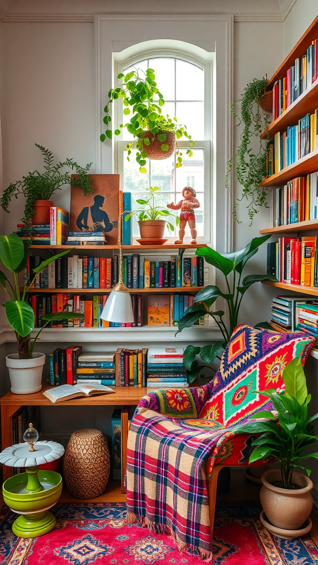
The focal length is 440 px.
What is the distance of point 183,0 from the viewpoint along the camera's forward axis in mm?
2916

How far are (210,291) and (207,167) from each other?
1.04 meters

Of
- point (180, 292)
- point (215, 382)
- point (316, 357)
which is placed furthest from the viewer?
point (180, 292)

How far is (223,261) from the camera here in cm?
260

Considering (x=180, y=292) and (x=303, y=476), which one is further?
(x=180, y=292)

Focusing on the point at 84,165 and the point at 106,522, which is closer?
the point at 106,522

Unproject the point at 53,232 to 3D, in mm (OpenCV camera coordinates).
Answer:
(-668, -317, 2785)

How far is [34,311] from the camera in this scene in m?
2.89

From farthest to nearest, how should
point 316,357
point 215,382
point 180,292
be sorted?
point 180,292 > point 215,382 > point 316,357

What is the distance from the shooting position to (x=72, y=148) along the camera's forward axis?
9.82 feet

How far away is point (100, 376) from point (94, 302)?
493 millimetres

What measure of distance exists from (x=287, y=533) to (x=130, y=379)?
1.22 metres

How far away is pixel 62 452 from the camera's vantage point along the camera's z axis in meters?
2.23

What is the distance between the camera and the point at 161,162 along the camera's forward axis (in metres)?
3.17

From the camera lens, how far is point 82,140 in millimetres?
2994

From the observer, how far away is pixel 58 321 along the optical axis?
116 inches

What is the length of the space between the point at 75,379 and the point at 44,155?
1513 millimetres

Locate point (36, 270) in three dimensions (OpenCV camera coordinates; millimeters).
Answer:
(-730, -71, 2619)

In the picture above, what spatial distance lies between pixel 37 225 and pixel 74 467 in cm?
149

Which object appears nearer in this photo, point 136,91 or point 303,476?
point 303,476

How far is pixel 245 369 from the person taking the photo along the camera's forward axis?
2.35 metres

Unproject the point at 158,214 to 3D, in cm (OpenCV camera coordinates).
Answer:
(-1, -47, 307)

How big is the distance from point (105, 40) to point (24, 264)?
1604mm
